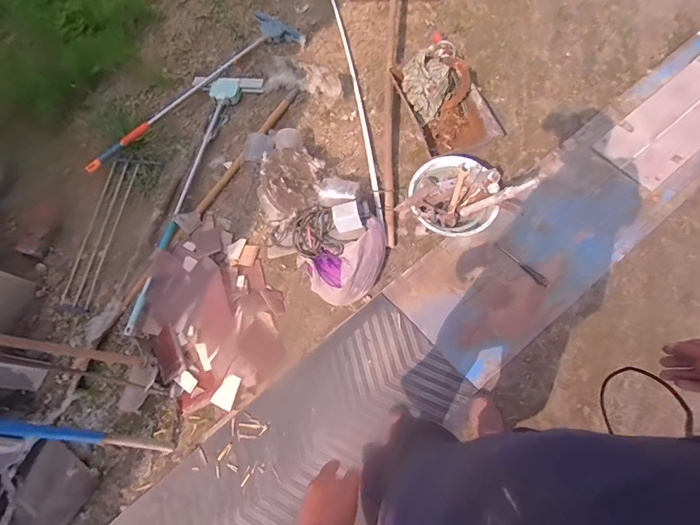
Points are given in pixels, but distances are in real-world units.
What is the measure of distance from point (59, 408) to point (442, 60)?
2054 mm

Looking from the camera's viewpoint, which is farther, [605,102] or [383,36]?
[383,36]

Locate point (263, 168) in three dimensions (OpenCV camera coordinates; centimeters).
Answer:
(-32.7, -35.3, 134.8)

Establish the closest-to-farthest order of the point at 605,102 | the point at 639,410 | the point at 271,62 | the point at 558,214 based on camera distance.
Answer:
the point at 639,410 → the point at 558,214 → the point at 605,102 → the point at 271,62

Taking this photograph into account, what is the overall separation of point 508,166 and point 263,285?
1.15 m

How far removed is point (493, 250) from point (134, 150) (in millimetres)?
1618

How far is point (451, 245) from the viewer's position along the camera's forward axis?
1392 mm

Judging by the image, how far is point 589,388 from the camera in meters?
1.18

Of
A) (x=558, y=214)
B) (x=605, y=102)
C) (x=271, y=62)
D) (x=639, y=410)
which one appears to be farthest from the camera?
(x=271, y=62)

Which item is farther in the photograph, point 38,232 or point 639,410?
point 38,232

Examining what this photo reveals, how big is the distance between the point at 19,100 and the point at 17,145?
206mm

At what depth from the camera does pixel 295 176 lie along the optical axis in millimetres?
1426

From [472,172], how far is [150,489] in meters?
1.63

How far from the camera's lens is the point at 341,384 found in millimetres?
1300

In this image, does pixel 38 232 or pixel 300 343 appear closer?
pixel 300 343

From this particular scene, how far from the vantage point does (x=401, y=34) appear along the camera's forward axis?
1.91m

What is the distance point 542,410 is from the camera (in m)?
1.19

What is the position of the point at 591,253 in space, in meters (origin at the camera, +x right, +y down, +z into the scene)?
(0.884, -0.034, 1.313)

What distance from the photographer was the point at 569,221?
1337mm

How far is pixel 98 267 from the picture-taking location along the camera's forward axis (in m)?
1.51

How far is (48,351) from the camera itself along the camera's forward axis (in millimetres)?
1072

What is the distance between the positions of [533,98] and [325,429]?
158.6 cm

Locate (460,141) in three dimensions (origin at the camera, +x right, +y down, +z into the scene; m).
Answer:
(0.471, -0.513, 1.523)
